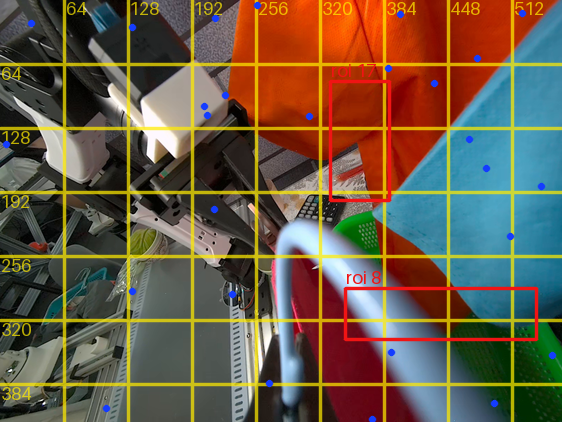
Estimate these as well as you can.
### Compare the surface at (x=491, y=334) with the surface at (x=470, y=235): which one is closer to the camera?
surface at (x=470, y=235)

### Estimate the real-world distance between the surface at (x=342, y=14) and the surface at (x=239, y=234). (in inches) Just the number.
6.7

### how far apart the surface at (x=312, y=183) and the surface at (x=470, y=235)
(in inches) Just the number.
25.0

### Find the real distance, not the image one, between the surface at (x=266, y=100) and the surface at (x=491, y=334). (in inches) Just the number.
18.0

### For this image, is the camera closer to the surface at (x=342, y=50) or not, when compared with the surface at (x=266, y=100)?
Yes.

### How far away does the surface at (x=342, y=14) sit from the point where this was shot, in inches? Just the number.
6.8

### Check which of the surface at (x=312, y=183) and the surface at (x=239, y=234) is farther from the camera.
surface at (x=312, y=183)

